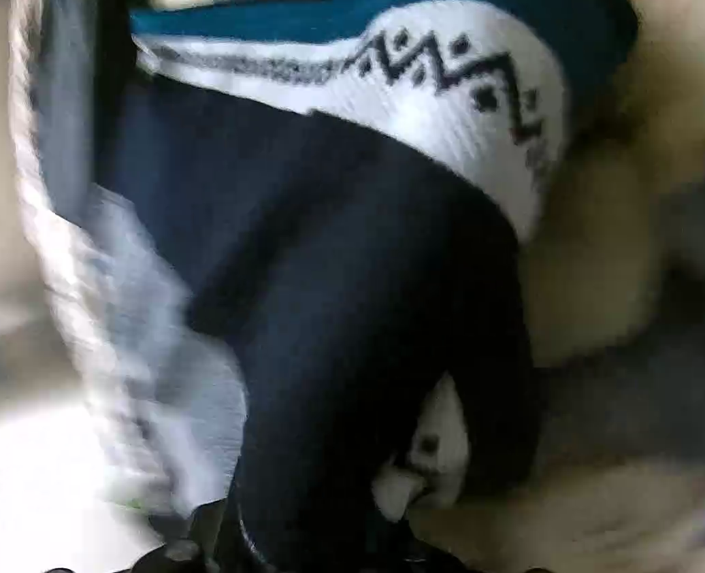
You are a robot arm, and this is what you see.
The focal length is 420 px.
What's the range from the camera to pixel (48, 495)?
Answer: 1.34 meters
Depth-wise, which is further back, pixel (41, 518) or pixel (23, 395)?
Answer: pixel (23, 395)
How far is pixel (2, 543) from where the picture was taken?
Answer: 1.08 meters
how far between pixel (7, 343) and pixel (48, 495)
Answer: 0.76 meters
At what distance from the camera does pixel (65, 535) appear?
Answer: 1.23 meters
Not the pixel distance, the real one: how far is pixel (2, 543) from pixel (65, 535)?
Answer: 0.35 meters
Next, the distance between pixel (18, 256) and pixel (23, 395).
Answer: 0.78 meters
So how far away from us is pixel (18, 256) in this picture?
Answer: 1.43 meters
